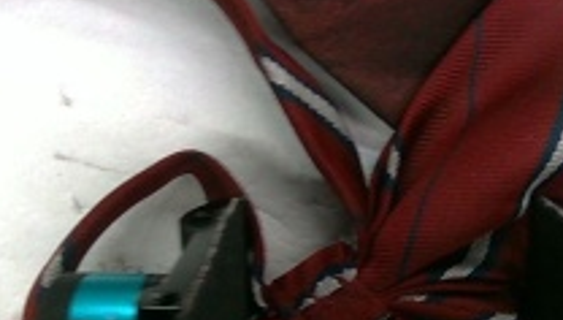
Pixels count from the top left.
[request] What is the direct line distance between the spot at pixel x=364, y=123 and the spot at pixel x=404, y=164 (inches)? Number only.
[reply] 0.5
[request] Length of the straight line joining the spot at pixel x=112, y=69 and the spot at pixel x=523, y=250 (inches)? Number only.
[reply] 3.3
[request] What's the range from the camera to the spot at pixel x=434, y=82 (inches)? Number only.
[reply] 4.0
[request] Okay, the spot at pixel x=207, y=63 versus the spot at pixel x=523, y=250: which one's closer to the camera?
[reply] spot at pixel x=523, y=250
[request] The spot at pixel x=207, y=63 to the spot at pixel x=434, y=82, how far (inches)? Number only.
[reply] 1.7
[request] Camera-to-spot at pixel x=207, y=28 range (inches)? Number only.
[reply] 4.6
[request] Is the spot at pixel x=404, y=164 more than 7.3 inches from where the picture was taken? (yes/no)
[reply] No.
